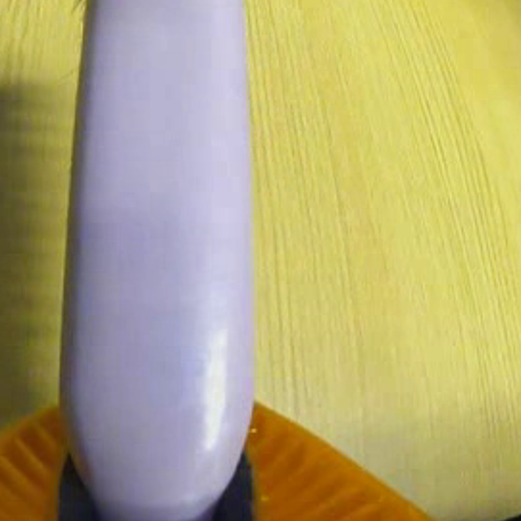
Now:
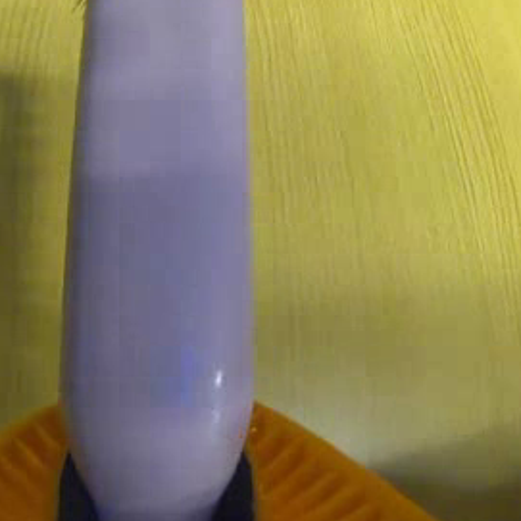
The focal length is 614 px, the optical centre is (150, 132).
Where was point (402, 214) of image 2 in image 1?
[383, 203]
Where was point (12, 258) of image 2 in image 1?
out of view
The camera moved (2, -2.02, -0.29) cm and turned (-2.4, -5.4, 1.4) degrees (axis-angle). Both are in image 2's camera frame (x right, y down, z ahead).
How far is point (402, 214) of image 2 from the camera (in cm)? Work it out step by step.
Same point in image 1: (383, 203)
Lens distortion: too large to triangulate
Depth ≈ 28.0 cm
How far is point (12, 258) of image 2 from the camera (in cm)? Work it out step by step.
Same point in image 1: out of view, so can't triangulate
Depth ≈ 23.6 cm
